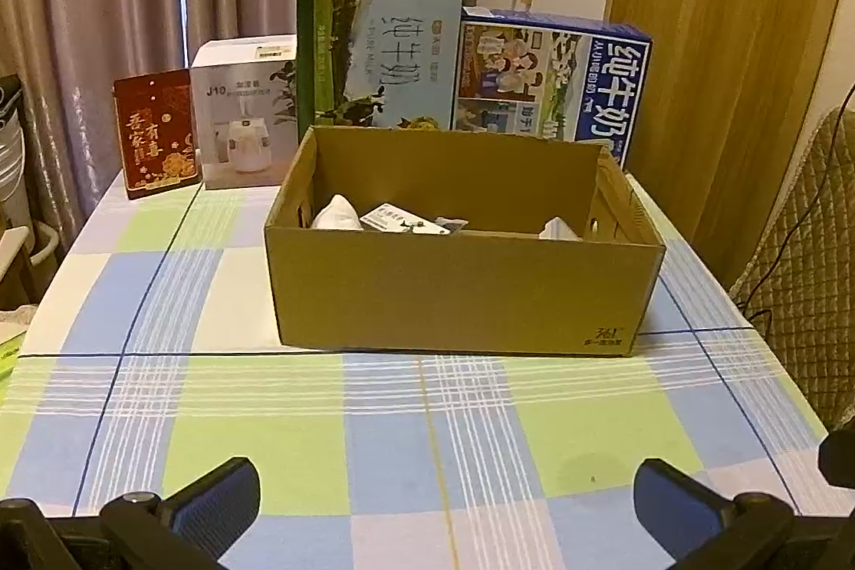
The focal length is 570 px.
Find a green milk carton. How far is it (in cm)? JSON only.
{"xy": [379, 57], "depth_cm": 64.7}
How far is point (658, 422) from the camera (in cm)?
47.9
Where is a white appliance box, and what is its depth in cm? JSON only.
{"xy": [244, 118], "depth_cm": 66.4}
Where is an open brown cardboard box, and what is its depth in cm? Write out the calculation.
Pixel: (463, 291)
Edges: (263, 236), (664, 249)
Size in pixels = sqrt((664 - 263)^2 + (249 - 236)^2) = 401 px
True size ≈ 32.9 cm
Depth = focal length * true size / size in pixels = 570 * 32.9 / 401 = 46.8 cm
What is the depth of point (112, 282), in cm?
55.8
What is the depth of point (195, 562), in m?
0.072
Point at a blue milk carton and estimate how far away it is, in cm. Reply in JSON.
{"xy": [555, 76], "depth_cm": 73.3}
